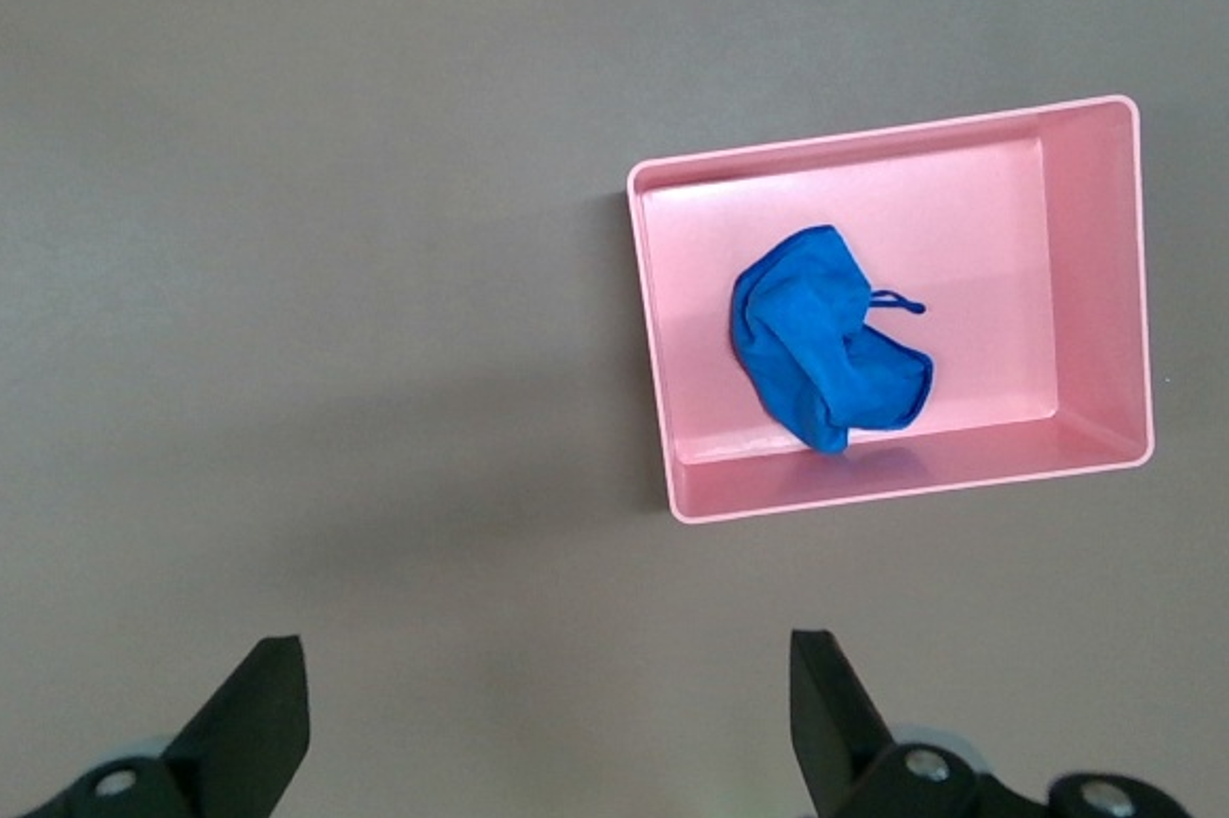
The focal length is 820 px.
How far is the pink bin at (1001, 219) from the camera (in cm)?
55.2
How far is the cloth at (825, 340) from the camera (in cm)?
61.8
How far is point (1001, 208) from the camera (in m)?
0.611
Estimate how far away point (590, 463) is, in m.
0.649
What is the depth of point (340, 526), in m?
0.662
